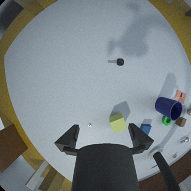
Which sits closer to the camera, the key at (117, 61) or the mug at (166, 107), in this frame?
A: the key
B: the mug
B
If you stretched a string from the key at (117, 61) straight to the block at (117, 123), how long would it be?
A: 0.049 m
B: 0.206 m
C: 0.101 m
B
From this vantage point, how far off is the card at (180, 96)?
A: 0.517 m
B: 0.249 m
B
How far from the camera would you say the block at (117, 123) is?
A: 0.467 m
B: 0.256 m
B
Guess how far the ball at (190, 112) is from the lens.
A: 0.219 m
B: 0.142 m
A
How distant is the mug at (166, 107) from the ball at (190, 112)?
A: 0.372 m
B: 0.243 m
B
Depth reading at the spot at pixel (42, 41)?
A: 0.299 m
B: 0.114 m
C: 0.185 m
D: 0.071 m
A
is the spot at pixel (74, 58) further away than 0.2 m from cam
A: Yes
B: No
A
